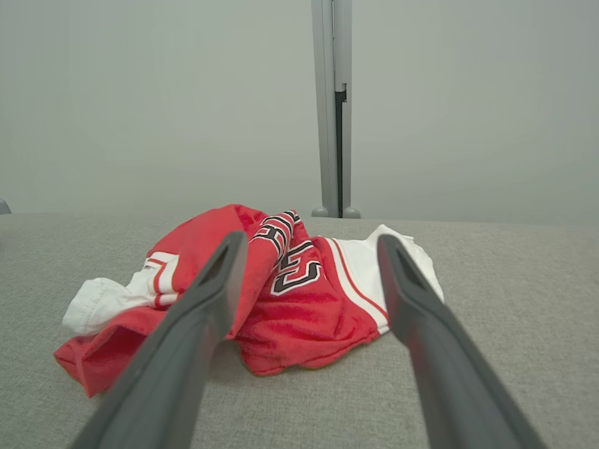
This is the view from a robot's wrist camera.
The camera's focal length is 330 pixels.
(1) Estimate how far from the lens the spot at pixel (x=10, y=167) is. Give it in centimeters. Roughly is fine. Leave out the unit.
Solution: 89
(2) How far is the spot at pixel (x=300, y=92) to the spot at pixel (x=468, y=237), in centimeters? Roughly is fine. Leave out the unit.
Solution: 41
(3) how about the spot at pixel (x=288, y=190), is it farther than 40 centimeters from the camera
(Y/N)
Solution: Y
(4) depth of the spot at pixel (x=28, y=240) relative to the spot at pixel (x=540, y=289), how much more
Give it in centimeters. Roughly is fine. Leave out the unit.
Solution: 17
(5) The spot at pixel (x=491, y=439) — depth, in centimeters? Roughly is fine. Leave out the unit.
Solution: 5
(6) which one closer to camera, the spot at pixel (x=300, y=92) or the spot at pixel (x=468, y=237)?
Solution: spot at pixel (x=468, y=237)
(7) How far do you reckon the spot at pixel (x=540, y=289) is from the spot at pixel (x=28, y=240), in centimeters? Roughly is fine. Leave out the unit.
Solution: 60
